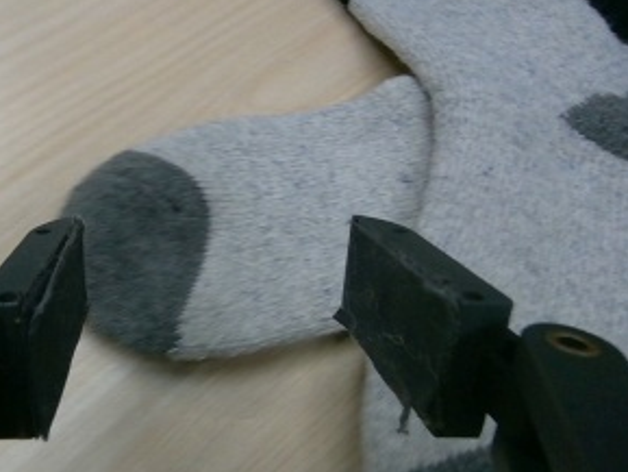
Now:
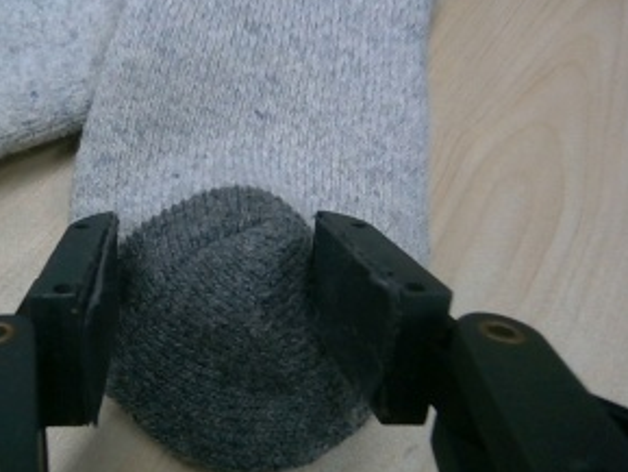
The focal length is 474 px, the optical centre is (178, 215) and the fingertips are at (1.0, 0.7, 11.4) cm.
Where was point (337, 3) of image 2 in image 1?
[612, 254]
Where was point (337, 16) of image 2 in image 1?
[613, 267]
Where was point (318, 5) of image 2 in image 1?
[593, 254]
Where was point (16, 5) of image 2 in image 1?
[304, 200]
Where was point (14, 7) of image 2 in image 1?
[302, 201]
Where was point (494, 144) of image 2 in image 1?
out of view
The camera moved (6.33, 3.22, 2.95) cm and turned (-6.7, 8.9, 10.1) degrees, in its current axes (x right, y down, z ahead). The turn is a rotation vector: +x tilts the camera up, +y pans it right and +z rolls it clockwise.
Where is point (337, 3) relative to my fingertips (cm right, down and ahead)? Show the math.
In image 1: (612, 254)
Lens distortion: small
Without the rotation = (612, 254) rotated by (6.7, -8.9, -10.1) degrees = (490, 135)
Shift in x = 490 − 337 = 153 px
Pixels from centre = 490 − 178 = 312 px
Depth = (focal length × move right − pixels from centre × move ahead) / shift = (474 × 6.33 − 312 × 2.95) / 153 = (3000.42 − 920.4) / 153 = 2080.02 / 153 = 13.6 cm
Right of the camera = (x − centre x) × depth / focal length = (337 − 178) × 13.6 / 474 = 4.6 cm
Down from the camera = (y − centre y) × depth / focal length = (3 − 215) × 13.6 / 474 = -6.1 cm
From the fingertips = (right, down, depth) − fingertips = (4.6, -6.1, 13.6) − (1.0, 0.7, 11.4) = (3.6, -6.8, 2.2) cm
Between the fingers? no
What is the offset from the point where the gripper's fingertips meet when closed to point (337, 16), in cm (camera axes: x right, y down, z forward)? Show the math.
In image 1: (613, 267)
Lens distortion: small
Without the rotation = (613, 267) rotated by (6.7, -8.9, -10.1) degrees = (492, 146)
Shift in x = 492 − 337 = 155 px
Pixels from centre = 492 − 178 = 314 px
Depth = (focal length × move right − pixels from centre × move ahead) / shift = (474 × 6.33 − 314 × 2.95) / 155 = (3000.42 − 926.3) / 155 = 2074.12 / 155 = 13.4 cm
Right of the camera = (x − centre x) × depth / focal length = (337 − 178) × 13.4 / 474 = 4.5 cm
Down from the camera = (y − centre y) × depth / focal length = (16 − 215) × 13.4 / 474 = -5.6 cm
From the fingertips = (right, down, depth) − fingertips = (4.5, -5.6, 13.4) − (1.0, 0.7, 11.4) = (3.5, -6.3, 2.0) cm
Between the fingers? no
